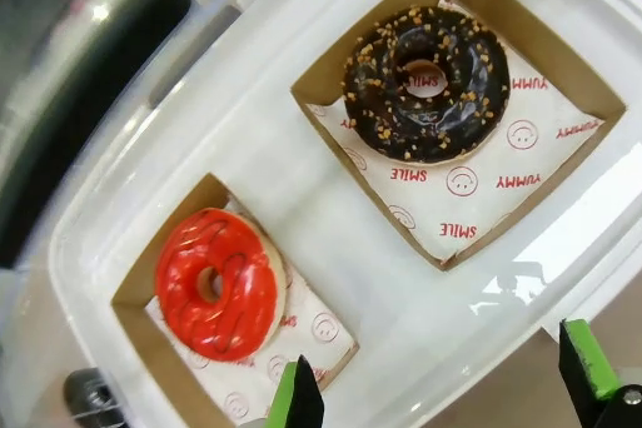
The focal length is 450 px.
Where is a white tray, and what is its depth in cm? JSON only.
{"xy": [431, 327], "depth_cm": 25.1}
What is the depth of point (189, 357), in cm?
28.1
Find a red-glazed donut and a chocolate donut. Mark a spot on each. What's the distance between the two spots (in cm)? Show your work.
Red-glazed donut: pixel (224, 327), depth ≈ 24.5 cm
Chocolate donut: pixel (408, 127), depth ≈ 23.4 cm
Difference in the image plane ≈ 15.4 cm
Depth difference = 24.5 − 23.4 = 1.1 cm
Total distance = √(difference in the image plane² + depth difference²) = √(15.4² + 1.1²) = 15.4 cm
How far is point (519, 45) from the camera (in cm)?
24.7
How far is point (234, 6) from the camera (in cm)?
30.2
